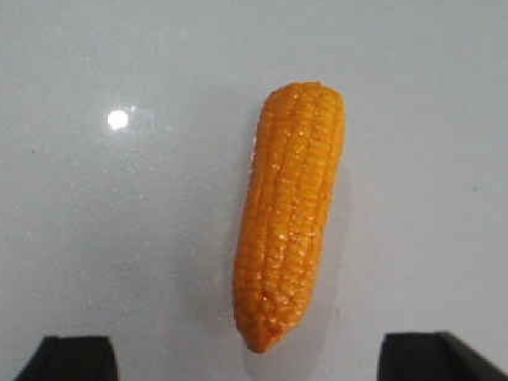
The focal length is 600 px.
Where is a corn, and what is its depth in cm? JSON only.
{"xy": [299, 146], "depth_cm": 28.5}
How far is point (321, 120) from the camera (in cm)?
29.1
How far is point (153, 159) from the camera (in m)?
0.33
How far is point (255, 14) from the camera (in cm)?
37.2
